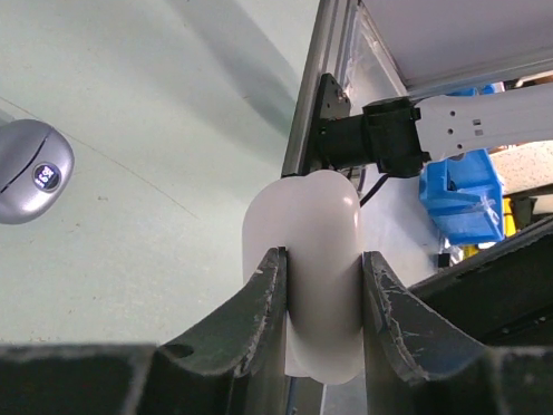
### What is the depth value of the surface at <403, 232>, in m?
0.807 m.

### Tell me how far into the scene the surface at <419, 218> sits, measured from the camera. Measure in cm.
87.8 cm.

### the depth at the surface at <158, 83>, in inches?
16.0 in.

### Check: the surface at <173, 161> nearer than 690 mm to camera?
Yes.

